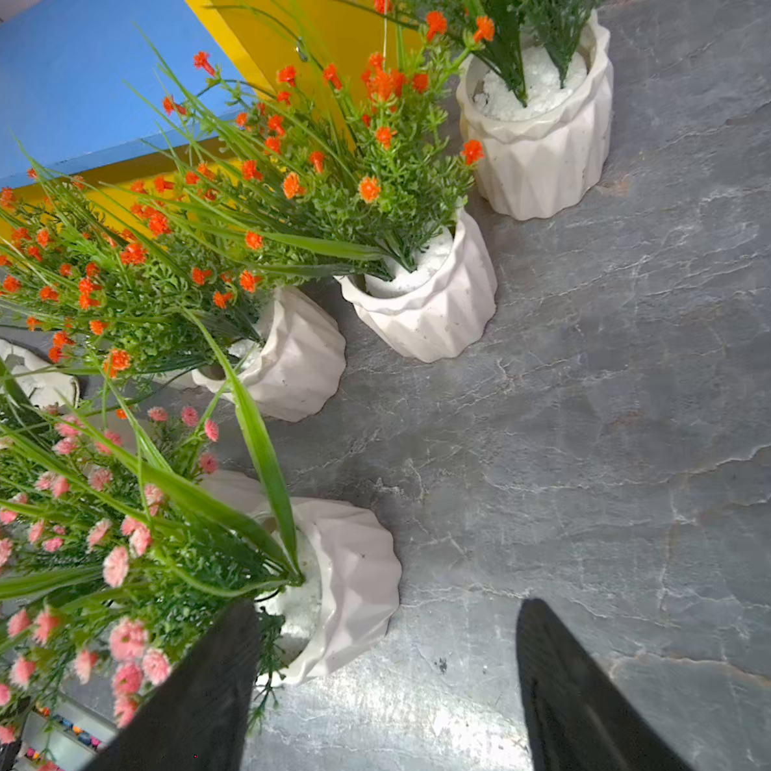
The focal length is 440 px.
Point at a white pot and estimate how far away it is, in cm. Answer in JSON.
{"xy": [429, 323], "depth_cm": 25.9}
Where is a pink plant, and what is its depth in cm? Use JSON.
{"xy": [130, 637], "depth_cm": 12.3}
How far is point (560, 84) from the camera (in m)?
0.257
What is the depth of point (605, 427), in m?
0.255
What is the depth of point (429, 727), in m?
0.250
